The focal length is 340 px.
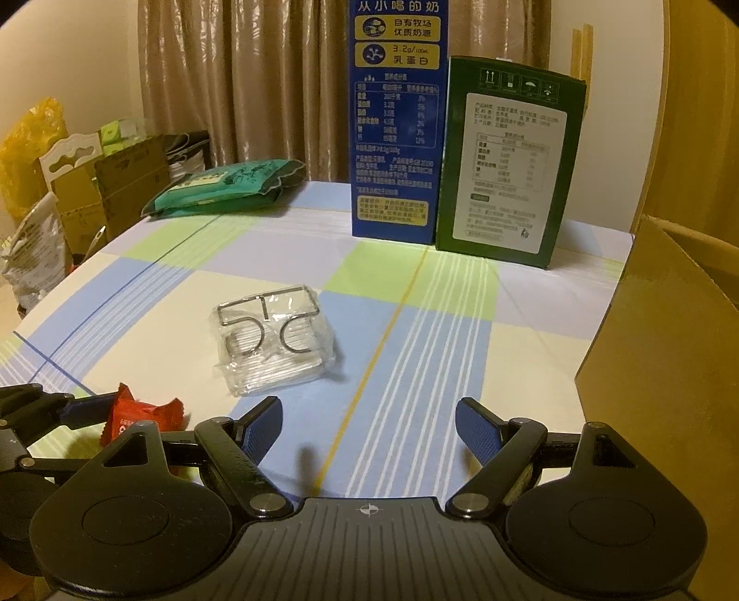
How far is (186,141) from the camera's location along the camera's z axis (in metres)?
1.09

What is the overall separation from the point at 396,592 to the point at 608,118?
2.403 ft

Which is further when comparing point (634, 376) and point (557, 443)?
point (634, 376)

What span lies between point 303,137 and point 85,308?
1144 mm

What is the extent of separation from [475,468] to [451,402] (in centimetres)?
4.5

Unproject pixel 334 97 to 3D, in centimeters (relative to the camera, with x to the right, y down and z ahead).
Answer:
(-11.5, -77.5, 103.2)

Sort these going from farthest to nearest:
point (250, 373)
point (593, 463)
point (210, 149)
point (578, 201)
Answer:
point (210, 149) → point (578, 201) → point (250, 373) → point (593, 463)

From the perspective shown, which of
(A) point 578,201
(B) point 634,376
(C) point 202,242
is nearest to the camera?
(B) point 634,376

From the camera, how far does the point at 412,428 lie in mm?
185

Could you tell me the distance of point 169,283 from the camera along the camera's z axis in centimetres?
29.5

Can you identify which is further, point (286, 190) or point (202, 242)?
point (286, 190)

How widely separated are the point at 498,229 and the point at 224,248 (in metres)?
0.28

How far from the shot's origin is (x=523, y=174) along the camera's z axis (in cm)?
25.9

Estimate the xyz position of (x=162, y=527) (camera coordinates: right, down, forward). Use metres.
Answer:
(-0.035, 0.035, 0.043)

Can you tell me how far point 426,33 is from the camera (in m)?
0.21

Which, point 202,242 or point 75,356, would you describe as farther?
point 202,242

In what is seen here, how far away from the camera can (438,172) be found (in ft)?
0.96

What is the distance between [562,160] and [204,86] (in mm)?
1437

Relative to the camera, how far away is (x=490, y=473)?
0.07 metres

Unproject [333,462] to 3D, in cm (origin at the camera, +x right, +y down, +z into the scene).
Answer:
(-1.8, 7.4, 16.9)

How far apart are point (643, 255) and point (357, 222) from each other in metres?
0.27

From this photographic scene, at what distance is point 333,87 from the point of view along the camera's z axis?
100.9cm

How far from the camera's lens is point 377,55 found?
0.23 m
